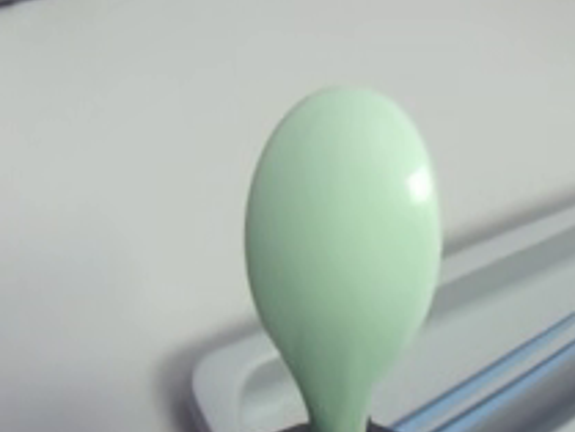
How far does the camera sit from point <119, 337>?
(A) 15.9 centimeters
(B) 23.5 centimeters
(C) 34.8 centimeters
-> B
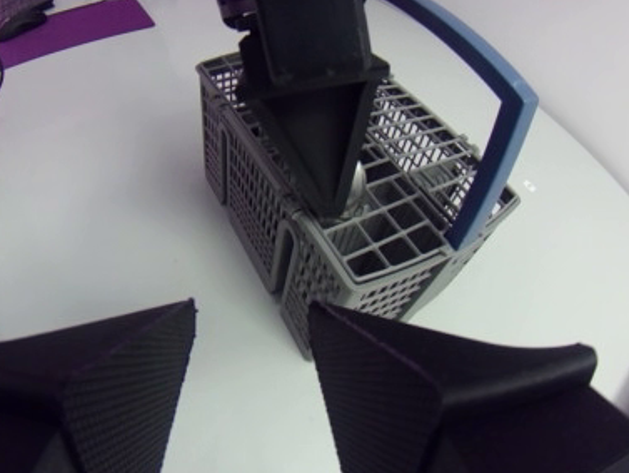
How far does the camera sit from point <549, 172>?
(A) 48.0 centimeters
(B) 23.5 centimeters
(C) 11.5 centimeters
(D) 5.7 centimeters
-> A
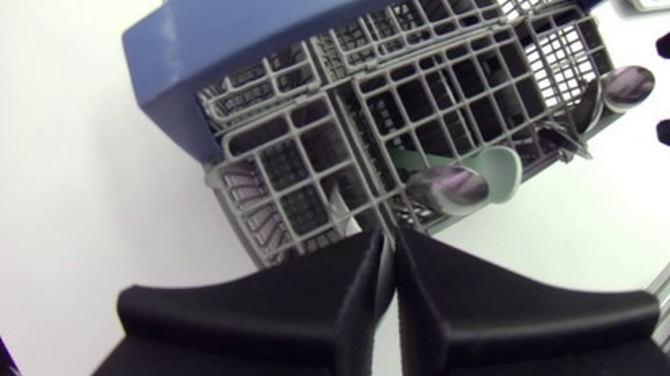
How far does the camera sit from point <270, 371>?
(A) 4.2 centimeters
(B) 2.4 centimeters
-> A
